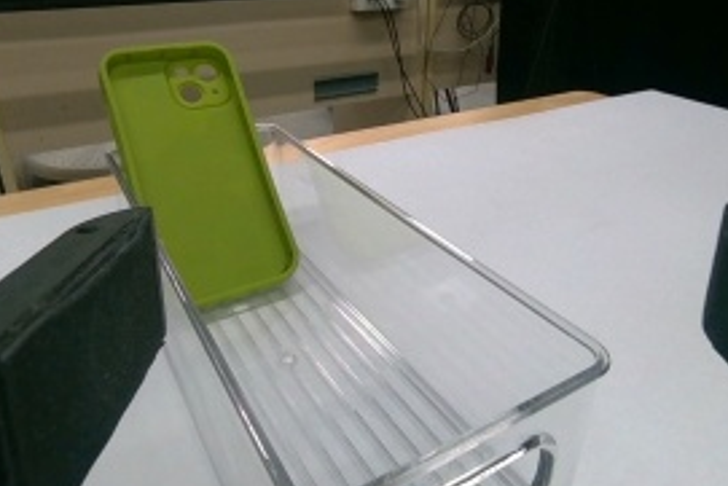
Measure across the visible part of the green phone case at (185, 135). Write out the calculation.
True size: about 15.0 cm
Opposite edges: (155, 46), (238, 293)
Size in pixels = sqrt((238 - 155)^2 + (293 - 46)^2) = 261 px
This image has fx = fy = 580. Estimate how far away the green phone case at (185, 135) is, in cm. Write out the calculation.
Depth = focal length * true size / size in pixels = 580 * 15.0 / 261 = 33.3 cm
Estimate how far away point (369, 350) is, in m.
0.275
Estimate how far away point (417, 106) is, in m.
1.876
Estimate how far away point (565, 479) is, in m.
0.172
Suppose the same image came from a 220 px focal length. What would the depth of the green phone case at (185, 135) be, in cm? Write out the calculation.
Depth = focal length * true size / size in pixels = 220 * 15.0 / 261 = 12.6 cm
